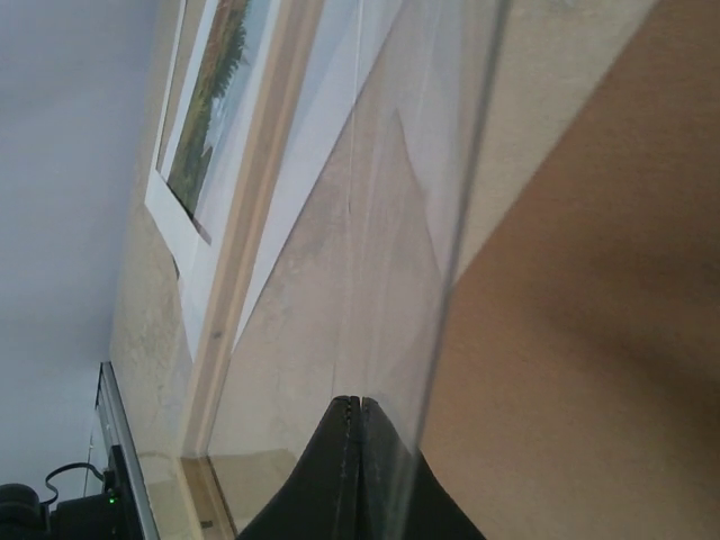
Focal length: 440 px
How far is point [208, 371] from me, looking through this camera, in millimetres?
Somewhere near 295 mm.

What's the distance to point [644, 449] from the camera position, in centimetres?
Depth: 9.4 cm.

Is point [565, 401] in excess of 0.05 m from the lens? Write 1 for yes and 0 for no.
1

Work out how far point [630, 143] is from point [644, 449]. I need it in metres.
They're about 0.069 m apart.

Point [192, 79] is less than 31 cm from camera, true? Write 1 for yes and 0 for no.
0

